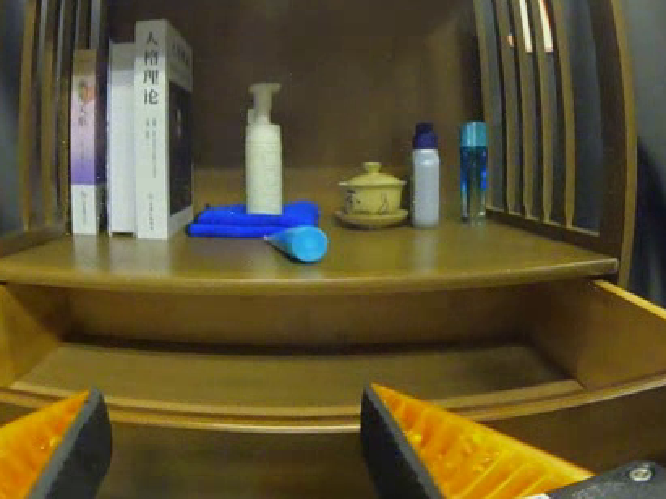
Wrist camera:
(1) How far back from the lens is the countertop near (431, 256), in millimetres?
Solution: 457
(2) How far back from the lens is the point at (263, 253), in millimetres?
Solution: 476
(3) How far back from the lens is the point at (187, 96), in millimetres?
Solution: 615
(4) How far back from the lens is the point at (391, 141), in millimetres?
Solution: 717
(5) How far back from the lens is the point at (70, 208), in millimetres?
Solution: 545
